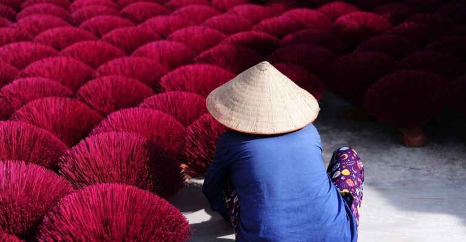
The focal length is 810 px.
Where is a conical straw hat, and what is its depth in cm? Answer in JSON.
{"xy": [262, 102], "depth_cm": 287.3}
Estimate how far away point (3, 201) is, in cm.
279.8
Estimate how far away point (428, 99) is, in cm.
383.2
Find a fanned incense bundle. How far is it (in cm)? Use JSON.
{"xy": [121, 164], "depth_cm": 314.5}
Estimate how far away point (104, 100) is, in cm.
387.4
